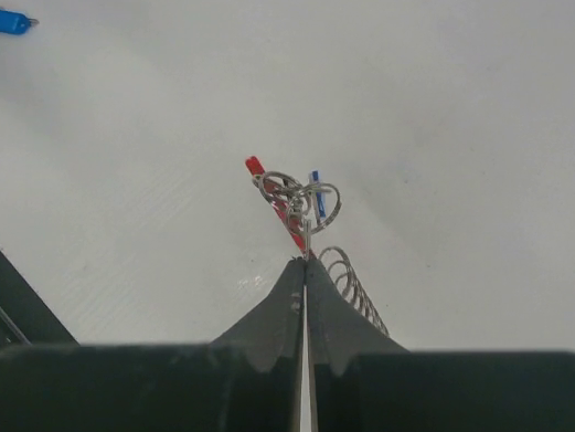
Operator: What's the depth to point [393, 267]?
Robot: The camera is 14.6 in from point [393, 267].
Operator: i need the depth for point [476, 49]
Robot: 16.0 in or so.
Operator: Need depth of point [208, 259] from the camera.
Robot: It's about 14.8 in away.
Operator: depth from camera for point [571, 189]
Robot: It's about 15.0 in away.
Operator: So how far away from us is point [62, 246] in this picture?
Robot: I'd say 15.0 in.
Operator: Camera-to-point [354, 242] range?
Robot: It's roughly 14.8 in from the lens.
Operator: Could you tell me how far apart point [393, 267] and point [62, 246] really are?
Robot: About 11.3 in, straight-line.
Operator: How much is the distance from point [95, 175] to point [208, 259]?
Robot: 5.0 in
